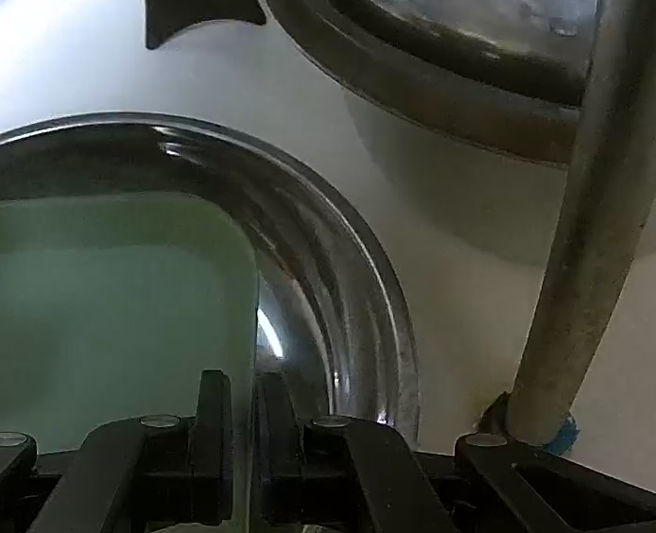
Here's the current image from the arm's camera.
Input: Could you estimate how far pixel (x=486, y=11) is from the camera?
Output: Its depth is about 0.164 meters.
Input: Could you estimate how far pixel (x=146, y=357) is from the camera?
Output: Its depth is about 0.171 meters.
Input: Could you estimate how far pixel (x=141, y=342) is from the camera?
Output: Its depth is about 0.173 meters.
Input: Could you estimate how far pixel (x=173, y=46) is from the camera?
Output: Its depth is about 0.328 meters.
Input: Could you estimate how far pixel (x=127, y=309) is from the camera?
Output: Its depth is about 0.179 meters.
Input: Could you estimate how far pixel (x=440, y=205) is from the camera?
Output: Its depth is about 0.245 meters.
